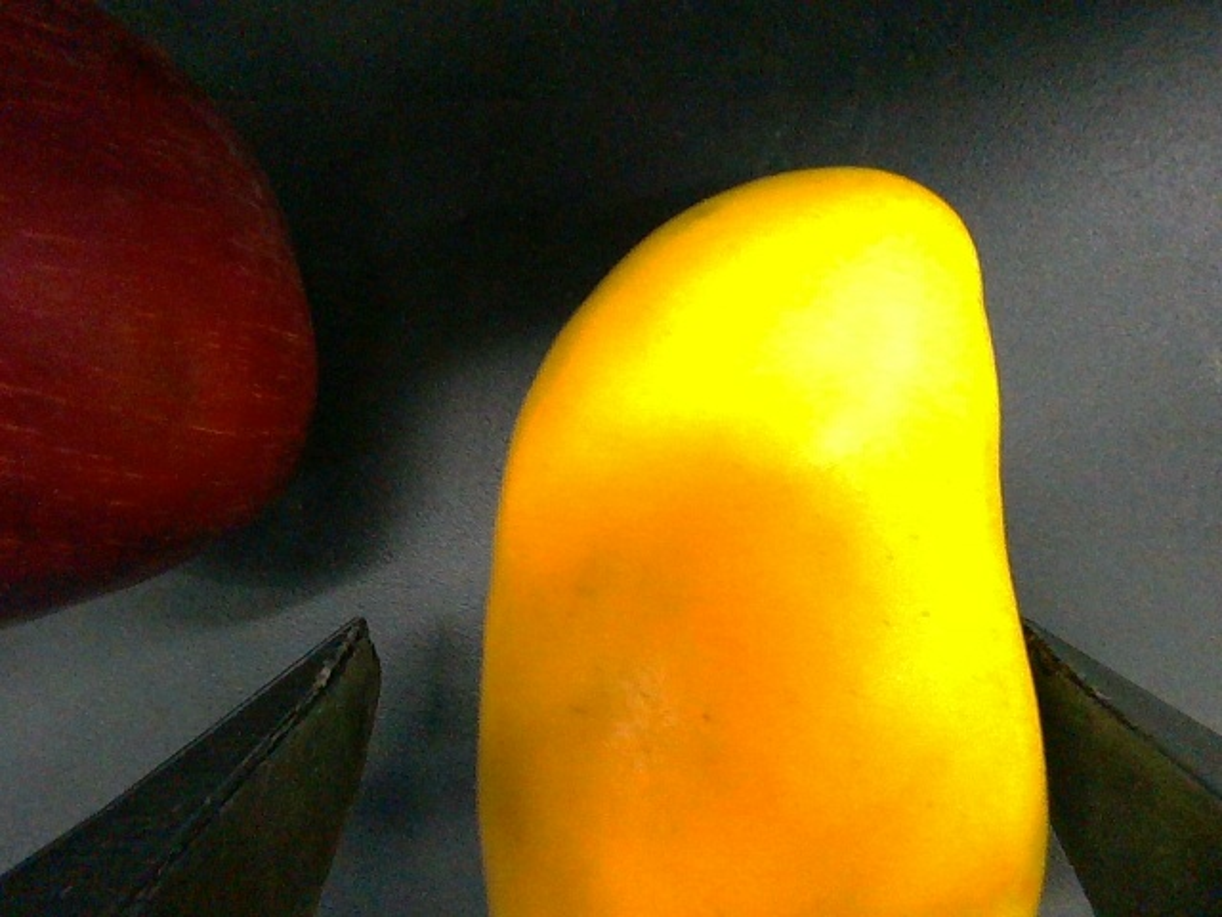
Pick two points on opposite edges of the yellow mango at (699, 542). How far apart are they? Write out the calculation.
Physical size ≈ 5.4 cm
Opposite edges: (495, 542), (1005, 542)
Size in the image = 1005 - 495 = 510 px
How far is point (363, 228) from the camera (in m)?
0.125
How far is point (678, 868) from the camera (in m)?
0.069
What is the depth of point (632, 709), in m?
0.071
